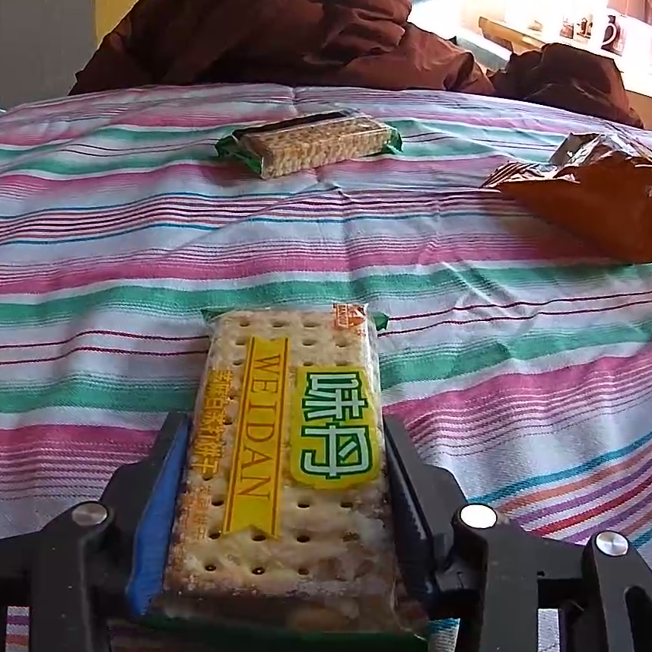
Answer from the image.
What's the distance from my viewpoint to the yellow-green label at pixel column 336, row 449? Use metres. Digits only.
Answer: 0.10
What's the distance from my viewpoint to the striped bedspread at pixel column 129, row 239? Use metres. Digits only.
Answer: 0.21
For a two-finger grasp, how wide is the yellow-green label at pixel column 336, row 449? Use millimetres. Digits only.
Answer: 20
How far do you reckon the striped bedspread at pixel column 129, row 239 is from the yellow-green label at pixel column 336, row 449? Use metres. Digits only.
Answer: 0.15
